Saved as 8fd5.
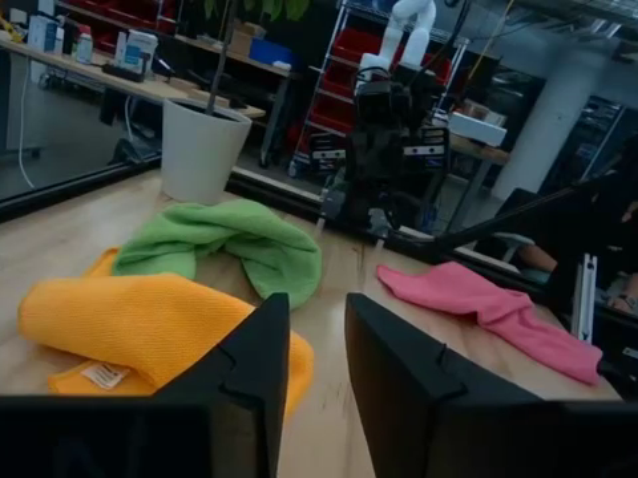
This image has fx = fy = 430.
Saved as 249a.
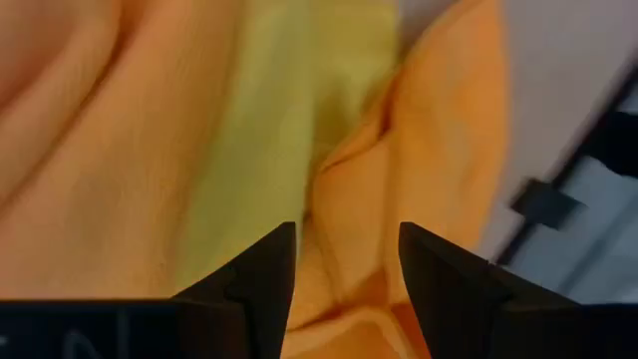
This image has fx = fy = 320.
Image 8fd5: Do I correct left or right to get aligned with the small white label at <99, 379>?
left
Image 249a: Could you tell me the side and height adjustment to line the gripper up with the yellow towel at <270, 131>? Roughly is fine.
left: 0.03 m and up: 0.03 m
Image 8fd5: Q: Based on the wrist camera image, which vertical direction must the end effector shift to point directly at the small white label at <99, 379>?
down
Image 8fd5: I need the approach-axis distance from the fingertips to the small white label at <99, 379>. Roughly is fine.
0.14 m
